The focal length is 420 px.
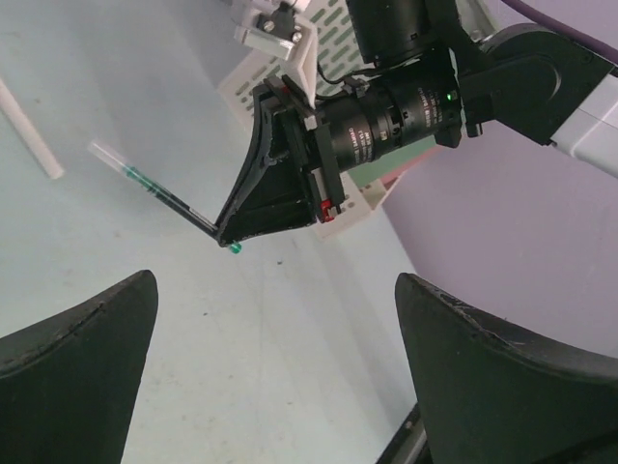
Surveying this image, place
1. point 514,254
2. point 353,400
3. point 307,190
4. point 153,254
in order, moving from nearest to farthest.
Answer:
point 307,190, point 153,254, point 353,400, point 514,254

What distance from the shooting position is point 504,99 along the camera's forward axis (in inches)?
11.09

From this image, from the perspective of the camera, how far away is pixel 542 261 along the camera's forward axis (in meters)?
0.730

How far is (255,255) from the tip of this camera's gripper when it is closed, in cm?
32.5

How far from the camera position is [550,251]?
28.41 inches

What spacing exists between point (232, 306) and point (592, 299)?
1.999 feet

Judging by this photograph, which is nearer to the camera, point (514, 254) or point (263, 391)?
point (263, 391)

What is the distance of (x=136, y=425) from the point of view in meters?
0.289

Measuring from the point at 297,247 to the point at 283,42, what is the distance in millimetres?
322

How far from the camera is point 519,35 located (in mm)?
267

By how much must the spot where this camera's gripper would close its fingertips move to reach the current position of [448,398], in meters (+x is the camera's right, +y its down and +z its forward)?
(0.048, 0.024, -0.042)

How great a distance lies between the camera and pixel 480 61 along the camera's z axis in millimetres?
278

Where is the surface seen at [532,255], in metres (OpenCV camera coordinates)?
(0.380, 0.041, 0.736)

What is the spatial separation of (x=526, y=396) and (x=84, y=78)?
0.447m

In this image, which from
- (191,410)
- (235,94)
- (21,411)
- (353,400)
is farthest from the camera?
(235,94)

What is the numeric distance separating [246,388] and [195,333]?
0.072 m

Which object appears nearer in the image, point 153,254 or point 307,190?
point 307,190

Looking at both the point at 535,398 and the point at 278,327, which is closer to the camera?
the point at 535,398

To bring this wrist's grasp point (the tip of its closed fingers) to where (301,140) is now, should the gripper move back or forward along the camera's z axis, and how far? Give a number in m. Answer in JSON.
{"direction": "forward", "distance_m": 0.134}

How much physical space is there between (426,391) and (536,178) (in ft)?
2.298

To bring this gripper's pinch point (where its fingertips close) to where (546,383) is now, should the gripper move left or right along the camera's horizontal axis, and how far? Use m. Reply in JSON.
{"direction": "right", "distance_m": 0.050}

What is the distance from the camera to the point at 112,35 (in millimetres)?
447

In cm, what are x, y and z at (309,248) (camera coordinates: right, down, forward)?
(-0.1, 2.3, 56.0)

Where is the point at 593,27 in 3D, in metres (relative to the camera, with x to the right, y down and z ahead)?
(0.424, -0.306, 0.652)

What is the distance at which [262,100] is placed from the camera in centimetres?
29.2

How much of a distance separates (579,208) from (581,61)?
51.3cm

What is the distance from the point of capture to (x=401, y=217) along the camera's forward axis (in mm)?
842
